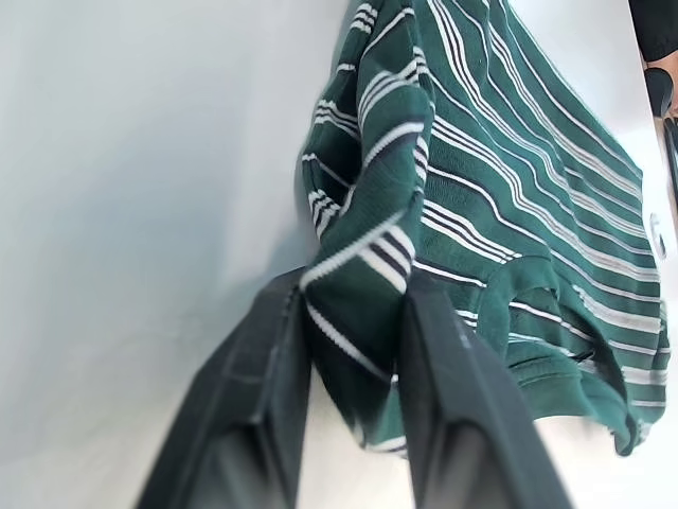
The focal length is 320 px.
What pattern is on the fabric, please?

White stripes on dark green

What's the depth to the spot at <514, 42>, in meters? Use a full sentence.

From the lens, the spot at <514, 42> is about 0.215 m away.

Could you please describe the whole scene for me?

A green garment with white stripes lies on a pale, plain surface, and two dark gripper fingers are holding a bunched part of it. At the upper right edge, some dark objects are only partly in view.

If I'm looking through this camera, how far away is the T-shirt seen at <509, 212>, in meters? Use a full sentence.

Measured from the camera, the T-shirt seen at <509, 212> is 0.162 m away.

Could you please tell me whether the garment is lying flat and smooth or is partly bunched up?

It is partly bunched up where the gripper is holding it.

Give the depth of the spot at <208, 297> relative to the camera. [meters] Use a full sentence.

The spot at <208, 297> is at a depth of 0.089 m.

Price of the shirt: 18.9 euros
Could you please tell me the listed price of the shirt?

The listed price of the shirt is 18.9 euros.

